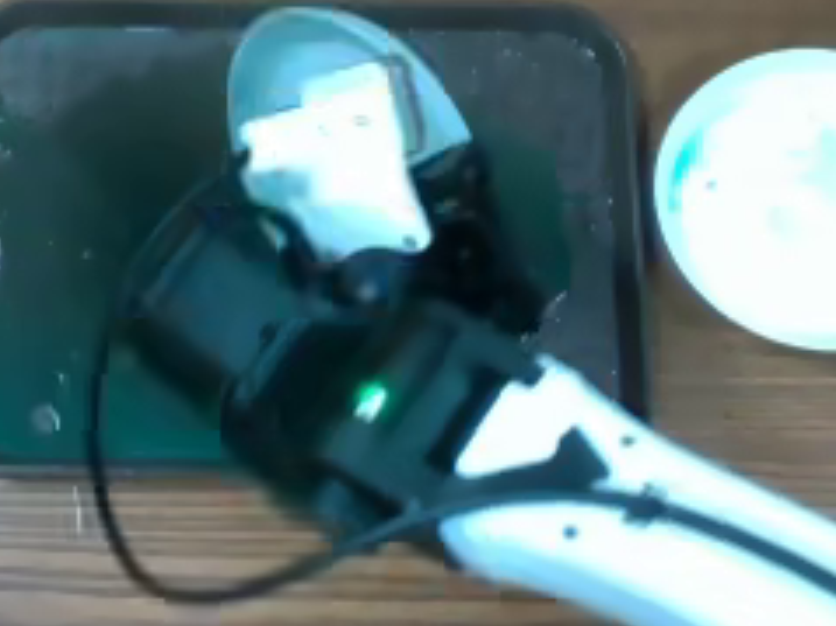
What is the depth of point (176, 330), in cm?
57.1
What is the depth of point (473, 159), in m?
0.72
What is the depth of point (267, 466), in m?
0.61
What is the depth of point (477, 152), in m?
0.72
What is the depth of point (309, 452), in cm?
53.1
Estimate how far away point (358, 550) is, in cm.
54.0
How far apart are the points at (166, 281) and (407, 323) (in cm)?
8.9
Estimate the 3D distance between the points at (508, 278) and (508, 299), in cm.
1.1
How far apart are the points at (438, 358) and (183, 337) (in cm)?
9.8
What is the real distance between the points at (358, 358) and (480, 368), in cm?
4.5
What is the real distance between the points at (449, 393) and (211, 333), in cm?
9.4
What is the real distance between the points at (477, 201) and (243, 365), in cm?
13.1
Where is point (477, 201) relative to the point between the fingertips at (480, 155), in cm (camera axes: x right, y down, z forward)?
-1.8, 2.6, -9.9
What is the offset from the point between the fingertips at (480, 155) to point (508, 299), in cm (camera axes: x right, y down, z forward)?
-0.3, 6.5, -8.7
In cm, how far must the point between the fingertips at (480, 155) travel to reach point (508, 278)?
11.0
